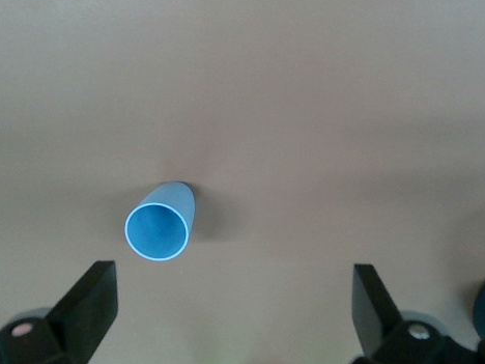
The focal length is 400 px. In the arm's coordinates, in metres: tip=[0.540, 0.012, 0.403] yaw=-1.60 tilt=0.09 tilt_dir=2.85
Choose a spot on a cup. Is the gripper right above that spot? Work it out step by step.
Cup: pixel (157, 228)
Spot straight below the gripper: (260, 112)
Error right in the picture ≈ -0.143 m
Error up in the picture ≈ -0.153 m
Picture right, in the arm's axes = (cos(yaw), sin(yaw)) = (cos(-1.60), sin(-1.60)) = (-0.029, -1.000)
Picture up, in the arm's axes = (-sin(yaw), cos(yaw)) = (1.000, -0.029)
Move = error right · picture right + error up · picture up = -0.143 · (-0.029, -1.000) + (-0.153) · (1.000, -0.029) = (-0.149, 0.147) m
Target = tip + move = (0.540, 0.012) + (-0.149, 0.147) = (0.391, 0.159) m
Length of the move = √((-0.149)² + 0.147²) = 0.209 m
Lined up (within 0.02 m)? 0.209 ≥ 0.02, so no
